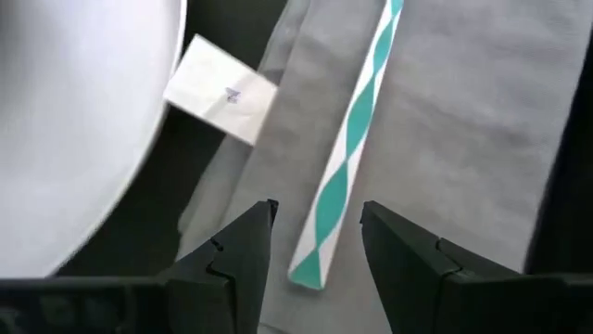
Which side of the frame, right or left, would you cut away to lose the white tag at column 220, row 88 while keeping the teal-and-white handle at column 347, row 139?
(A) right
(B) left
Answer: B
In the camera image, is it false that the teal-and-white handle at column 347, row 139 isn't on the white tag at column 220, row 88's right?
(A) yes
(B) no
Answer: A
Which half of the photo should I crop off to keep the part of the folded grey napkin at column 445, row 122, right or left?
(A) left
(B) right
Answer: A
